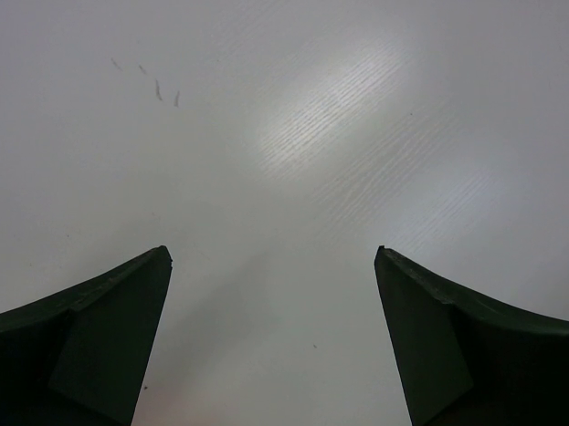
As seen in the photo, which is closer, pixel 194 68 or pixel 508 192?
pixel 194 68

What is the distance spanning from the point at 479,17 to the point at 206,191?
31.2 cm

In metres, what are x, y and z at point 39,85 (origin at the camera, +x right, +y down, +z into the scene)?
(-0.202, -0.106, 0.294)

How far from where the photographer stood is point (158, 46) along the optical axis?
305mm

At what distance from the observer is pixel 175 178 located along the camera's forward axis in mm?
315

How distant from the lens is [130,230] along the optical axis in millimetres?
312

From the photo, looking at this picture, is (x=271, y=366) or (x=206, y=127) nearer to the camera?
(x=206, y=127)

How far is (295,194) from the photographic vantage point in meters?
0.331

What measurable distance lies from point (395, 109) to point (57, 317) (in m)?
0.327

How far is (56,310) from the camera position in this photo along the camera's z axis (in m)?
0.083

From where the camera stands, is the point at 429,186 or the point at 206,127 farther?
the point at 429,186

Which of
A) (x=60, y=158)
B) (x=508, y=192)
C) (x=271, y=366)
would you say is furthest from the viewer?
(x=508, y=192)

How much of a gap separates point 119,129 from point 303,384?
0.289m

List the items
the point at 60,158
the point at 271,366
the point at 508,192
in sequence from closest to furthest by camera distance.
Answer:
the point at 60,158, the point at 271,366, the point at 508,192

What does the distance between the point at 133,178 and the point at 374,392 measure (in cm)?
31.0

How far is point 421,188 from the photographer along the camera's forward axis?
13.74 inches

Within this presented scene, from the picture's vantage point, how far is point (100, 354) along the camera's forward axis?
9.5 centimetres

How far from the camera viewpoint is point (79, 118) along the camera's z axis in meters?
0.300

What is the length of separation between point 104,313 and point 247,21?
0.293 m

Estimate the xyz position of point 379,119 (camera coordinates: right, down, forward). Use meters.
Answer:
(0.090, -0.089, 0.338)

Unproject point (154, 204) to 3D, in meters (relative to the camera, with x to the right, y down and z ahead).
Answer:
(-0.114, -0.007, 0.314)

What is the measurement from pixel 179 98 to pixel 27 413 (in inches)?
11.02

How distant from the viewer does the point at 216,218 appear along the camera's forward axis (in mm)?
322
